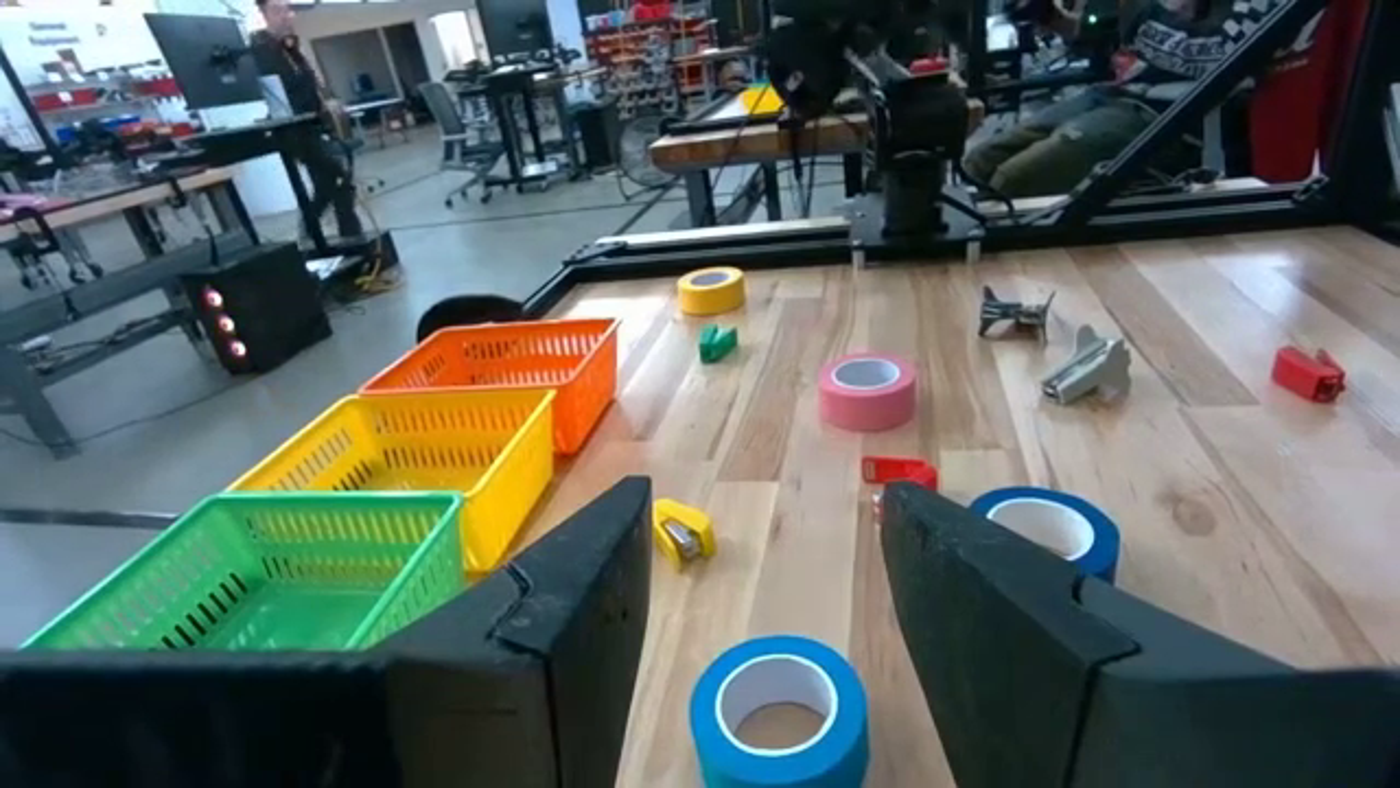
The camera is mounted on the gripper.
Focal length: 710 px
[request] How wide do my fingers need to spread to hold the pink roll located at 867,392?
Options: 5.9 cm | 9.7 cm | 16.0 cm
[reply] 5.9 cm
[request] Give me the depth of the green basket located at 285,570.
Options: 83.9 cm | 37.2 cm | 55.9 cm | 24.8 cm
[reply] 37.2 cm
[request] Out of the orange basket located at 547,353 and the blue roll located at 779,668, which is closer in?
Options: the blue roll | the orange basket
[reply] the blue roll
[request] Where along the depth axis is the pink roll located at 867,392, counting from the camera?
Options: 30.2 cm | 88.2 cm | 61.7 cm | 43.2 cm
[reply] 43.2 cm
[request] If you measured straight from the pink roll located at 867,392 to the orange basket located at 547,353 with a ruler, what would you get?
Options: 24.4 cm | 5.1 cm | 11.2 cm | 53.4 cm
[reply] 24.4 cm
